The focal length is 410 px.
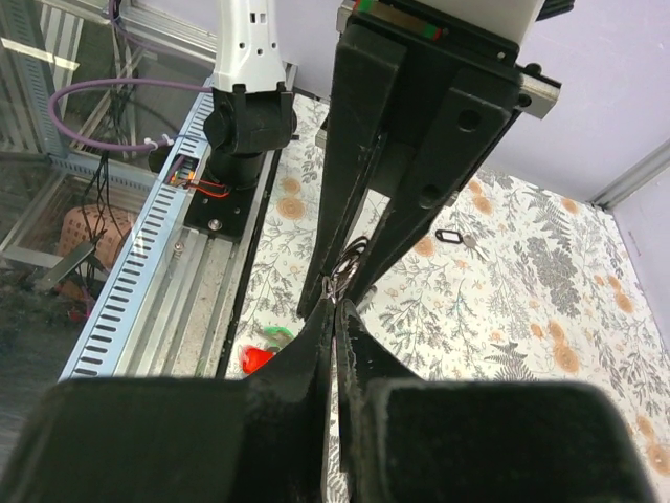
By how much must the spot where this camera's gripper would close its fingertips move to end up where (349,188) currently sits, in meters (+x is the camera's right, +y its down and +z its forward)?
(0.005, -0.045, 0.012)

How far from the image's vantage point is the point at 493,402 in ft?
0.11

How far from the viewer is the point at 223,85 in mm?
406

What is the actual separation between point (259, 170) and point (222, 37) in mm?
169

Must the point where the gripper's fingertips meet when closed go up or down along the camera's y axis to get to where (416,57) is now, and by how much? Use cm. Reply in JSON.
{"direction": "up", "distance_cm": 8.4}

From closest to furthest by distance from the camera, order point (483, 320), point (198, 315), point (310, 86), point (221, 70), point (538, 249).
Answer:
1. point (221, 70)
2. point (198, 315)
3. point (483, 320)
4. point (538, 249)
5. point (310, 86)

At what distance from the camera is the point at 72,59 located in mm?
564

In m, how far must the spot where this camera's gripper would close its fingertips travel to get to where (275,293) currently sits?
0.34

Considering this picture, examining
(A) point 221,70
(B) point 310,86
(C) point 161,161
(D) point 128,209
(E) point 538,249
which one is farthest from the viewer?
(B) point 310,86

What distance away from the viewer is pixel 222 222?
49.6cm

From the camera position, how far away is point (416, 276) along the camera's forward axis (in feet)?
1.87

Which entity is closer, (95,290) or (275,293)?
(95,290)

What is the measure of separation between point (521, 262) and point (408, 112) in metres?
0.59

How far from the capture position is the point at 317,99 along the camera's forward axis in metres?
0.73

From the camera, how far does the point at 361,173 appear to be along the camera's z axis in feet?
0.52

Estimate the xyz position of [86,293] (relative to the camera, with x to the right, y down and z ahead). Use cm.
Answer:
(-24.9, 3.7, 40.1)

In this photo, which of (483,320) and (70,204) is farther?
(483,320)

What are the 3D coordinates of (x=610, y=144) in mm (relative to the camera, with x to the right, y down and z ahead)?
(536, -221, 798)

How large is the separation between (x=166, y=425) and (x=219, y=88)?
1.431 feet

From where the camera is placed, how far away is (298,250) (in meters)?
0.52

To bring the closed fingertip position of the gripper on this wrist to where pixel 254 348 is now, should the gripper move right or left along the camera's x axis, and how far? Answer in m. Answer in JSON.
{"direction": "left", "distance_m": 0.088}

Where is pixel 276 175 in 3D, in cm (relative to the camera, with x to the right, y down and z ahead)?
(-8.7, -11.4, 57.8)

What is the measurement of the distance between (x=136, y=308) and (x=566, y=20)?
28.74 inches

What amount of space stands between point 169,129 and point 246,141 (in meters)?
0.19

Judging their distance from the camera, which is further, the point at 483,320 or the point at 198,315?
the point at 483,320

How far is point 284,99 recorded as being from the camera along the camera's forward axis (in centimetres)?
43.5
